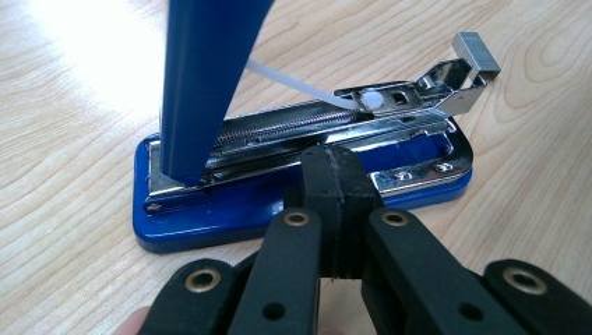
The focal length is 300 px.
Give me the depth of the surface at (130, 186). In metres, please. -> approx. 0.121 m
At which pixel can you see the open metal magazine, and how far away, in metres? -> (328, 122), 0.106 m
